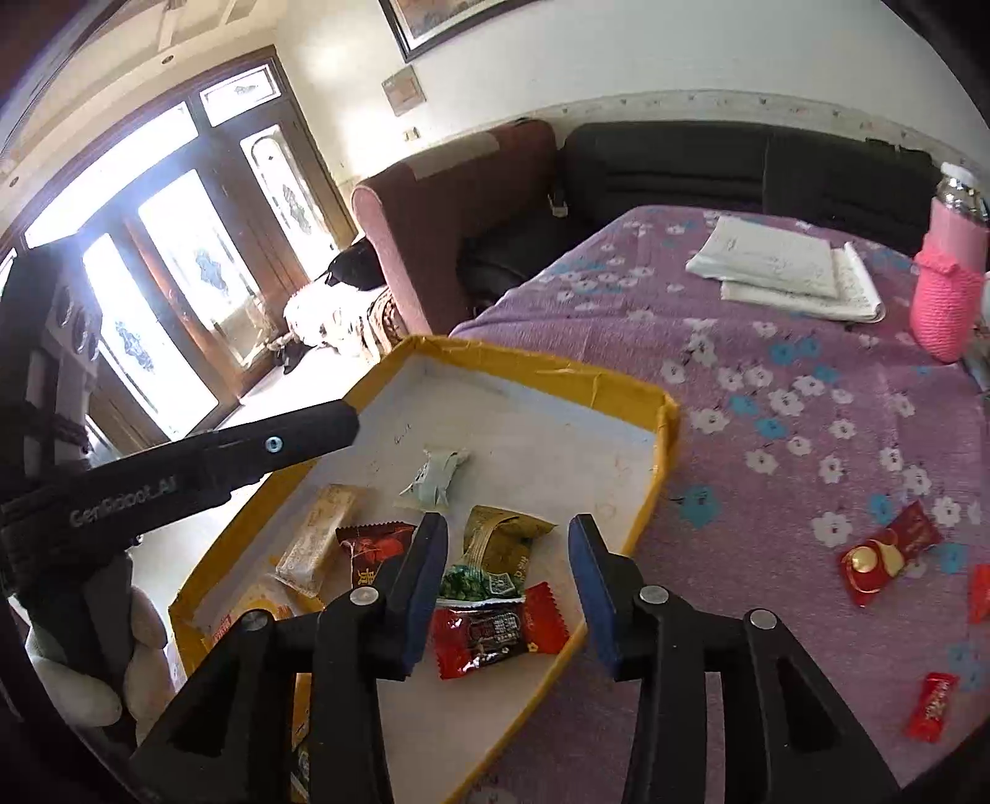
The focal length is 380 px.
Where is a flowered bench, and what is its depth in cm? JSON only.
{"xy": [805, 347], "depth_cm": 23.3}
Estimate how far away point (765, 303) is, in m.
0.29
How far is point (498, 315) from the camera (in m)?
0.38
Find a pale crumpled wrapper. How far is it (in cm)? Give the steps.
Location: (437, 474)
Edge pixels: (420, 511), (444, 450)
Size in pixels = sqrt((444 - 420)**2 + (511 - 450)**2) = 66 px
Actual size ~ 4.2 cm
Depth = focal length * actual size / size in pixels = 380 * 4.2 / 66 = 24.2 cm
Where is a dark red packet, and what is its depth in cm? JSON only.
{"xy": [372, 548], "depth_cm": 19.8}
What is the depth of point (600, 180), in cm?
126.4
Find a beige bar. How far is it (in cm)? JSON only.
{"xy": [319, 538], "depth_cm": 21.9}
